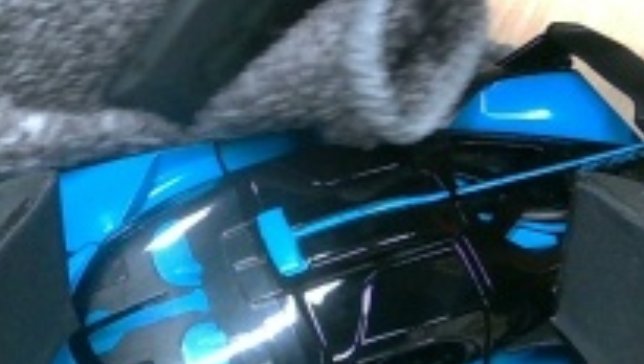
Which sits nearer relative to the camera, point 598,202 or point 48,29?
point 598,202

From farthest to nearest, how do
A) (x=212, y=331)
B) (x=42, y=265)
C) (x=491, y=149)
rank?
(x=491, y=149) → (x=212, y=331) → (x=42, y=265)

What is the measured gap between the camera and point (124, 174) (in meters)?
0.12

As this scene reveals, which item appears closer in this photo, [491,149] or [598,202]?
[598,202]

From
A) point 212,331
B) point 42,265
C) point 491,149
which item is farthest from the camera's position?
point 491,149

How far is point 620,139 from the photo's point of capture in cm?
13.5

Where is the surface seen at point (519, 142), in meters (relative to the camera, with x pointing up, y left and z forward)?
(0.007, -0.036, 0.129)

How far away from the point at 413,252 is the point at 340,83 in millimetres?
29

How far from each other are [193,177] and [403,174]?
3.7cm

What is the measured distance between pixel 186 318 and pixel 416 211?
3.9 centimetres

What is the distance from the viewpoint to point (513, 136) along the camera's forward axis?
13.2 centimetres

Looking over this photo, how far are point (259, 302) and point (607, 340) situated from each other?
4.6 cm

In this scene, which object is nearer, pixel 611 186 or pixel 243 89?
pixel 611 186

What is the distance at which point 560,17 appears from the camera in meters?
0.21

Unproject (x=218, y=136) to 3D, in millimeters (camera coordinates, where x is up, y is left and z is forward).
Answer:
(8, 19, 125)

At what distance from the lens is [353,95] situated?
0.367 feet

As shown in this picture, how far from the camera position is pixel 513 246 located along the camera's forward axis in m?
0.11

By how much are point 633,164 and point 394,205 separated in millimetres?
44

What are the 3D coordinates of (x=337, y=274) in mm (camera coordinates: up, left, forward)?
(-14, -2, 102)

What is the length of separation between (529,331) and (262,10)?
6.5 cm

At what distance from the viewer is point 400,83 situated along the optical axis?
11.7cm

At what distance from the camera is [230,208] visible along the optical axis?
0.11 metres

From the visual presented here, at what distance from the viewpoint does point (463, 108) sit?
5.33 inches
